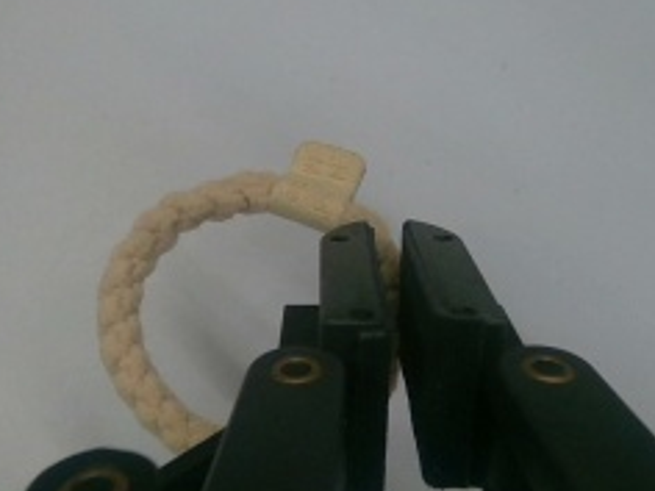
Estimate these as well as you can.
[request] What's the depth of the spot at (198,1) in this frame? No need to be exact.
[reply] 20 cm
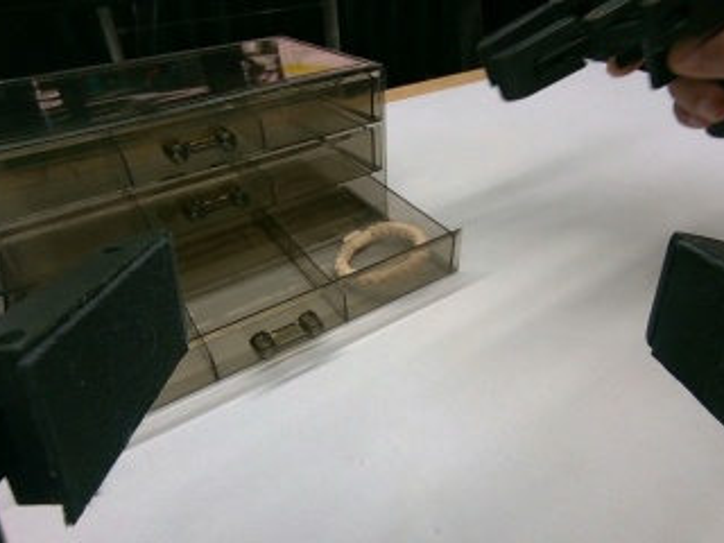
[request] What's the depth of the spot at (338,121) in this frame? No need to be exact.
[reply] 30 cm
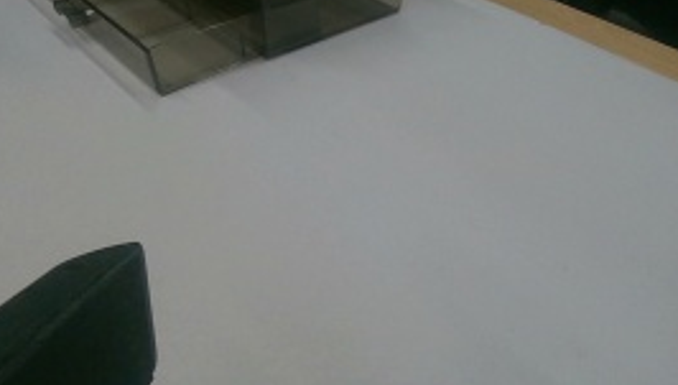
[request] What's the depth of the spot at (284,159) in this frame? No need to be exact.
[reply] 31 cm
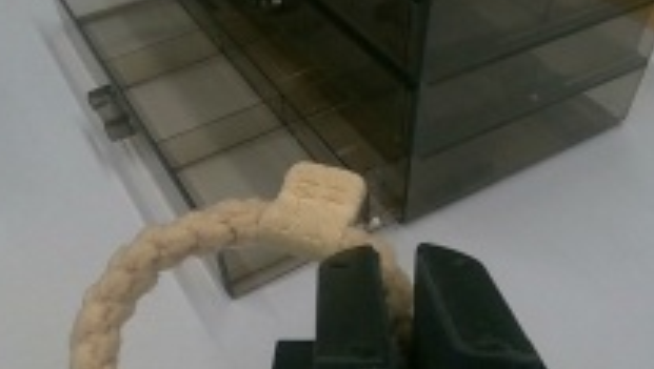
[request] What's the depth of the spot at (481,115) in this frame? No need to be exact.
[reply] 27 cm
